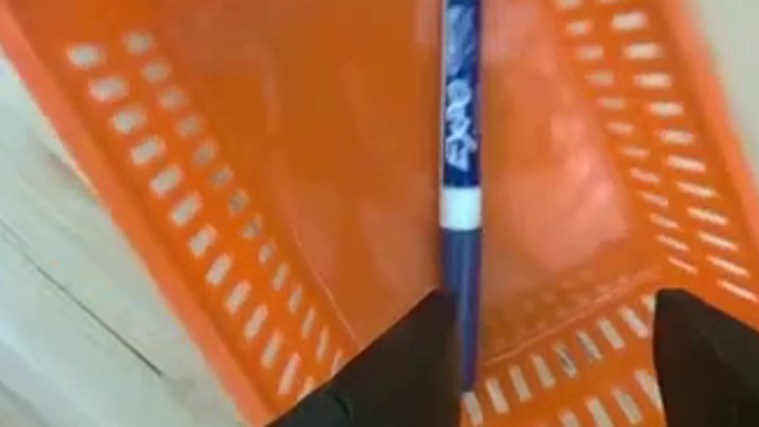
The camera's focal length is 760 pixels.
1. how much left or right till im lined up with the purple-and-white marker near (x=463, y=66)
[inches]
0.6 in left.
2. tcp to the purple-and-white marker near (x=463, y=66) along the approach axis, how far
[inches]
3.3 in.
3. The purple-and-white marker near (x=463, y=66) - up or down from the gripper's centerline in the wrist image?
Up.
